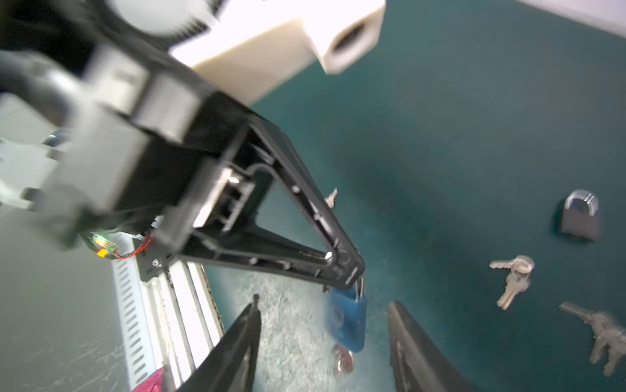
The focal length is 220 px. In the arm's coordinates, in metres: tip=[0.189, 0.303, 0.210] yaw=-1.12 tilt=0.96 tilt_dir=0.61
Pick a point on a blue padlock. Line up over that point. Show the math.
Blue padlock: pixel (347, 318)
Where the gripper would land: (329, 314)
Error right in the picture: about 0.009 m
Error up in the picture: about -0.002 m
Picture right, in the arm's axes = (cos(yaw), sin(yaw)) = (cos(-1.12), sin(-1.12)) = (0.436, -0.900)
Picture up, in the arm's axes = (-sin(yaw), cos(yaw)) = (0.900, 0.436)
Move = error right * picture right + error up * picture up = 0.009 * (0.436, -0.900) + (-0.002) * (0.900, 0.436) = (0.002, -0.009) m
New position = tip + move = (0.189, 0.303) + (0.002, -0.009) = (0.191, 0.294) m
Distance to move = sqrt(0.002^2 + (-0.009)^2) = 0.009 m
Lined up before the move (within 0.02 m)? 0.009 < 0.02, so yes
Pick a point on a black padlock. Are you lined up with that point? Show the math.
Black padlock: pixel (578, 217)
Where the gripper would land: (329, 314)
Error right in the picture: about 0.261 m
Error up in the picture: about 0.087 m
Picture right, in the arm's axes = (cos(yaw), sin(yaw)) = (cos(-1.12), sin(-1.12)) = (0.436, -0.900)
Picture up, in the arm's axes = (-sin(yaw), cos(yaw)) = (0.900, 0.436)
Move = error right * picture right + error up * picture up = 0.261 * (0.436, -0.900) + 0.087 * (0.900, 0.436) = (0.192, -0.197) m
New position = tip + move = (0.189, 0.303) + (0.192, -0.197) = (0.381, 0.106) m
Distance to move = sqrt(0.192^2 + (-0.197)^2) = 0.275 m
Lined up (within 0.02 m)? 0.275 >= 0.02, so no
